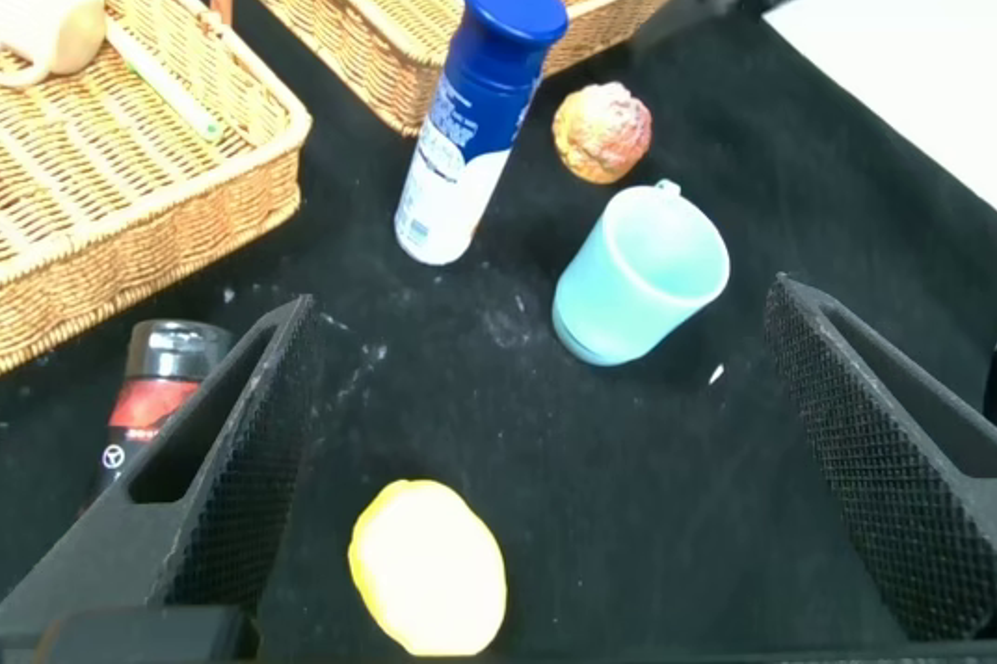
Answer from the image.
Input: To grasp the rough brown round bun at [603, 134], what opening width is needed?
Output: Approximately 73 millimeters
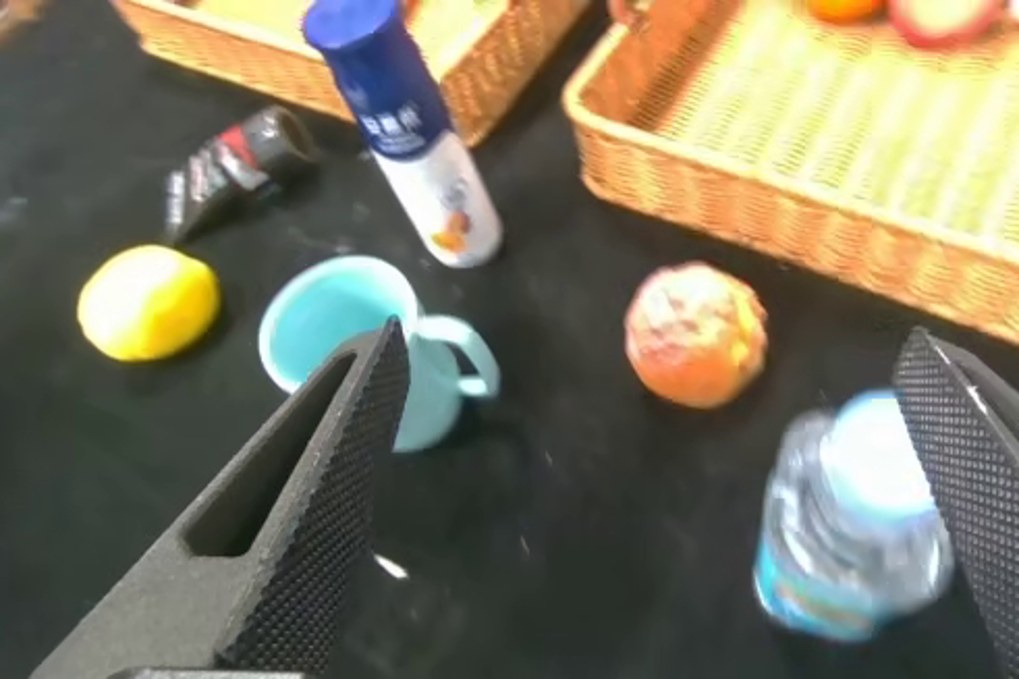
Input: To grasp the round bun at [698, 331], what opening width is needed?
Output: Approximately 77 millimeters
